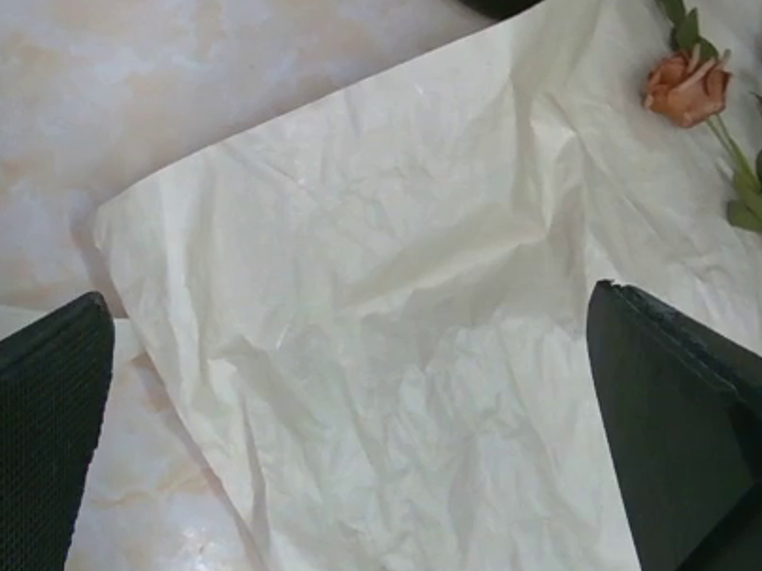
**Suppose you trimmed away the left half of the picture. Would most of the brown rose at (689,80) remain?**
Yes.

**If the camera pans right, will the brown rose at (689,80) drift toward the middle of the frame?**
Yes.

